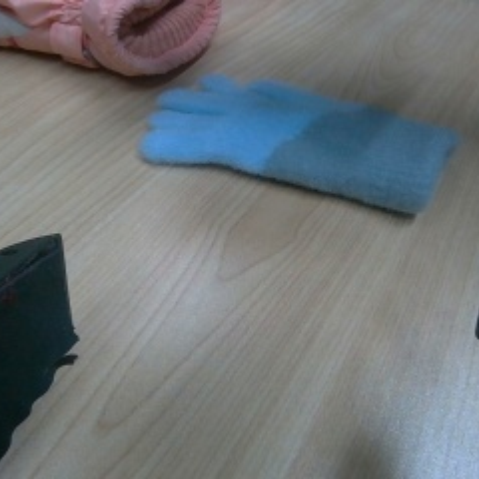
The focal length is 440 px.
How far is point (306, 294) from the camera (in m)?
0.147
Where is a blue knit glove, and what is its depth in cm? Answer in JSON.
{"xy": [300, 142], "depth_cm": 18.6}
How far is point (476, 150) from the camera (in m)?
0.207
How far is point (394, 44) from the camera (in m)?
0.287
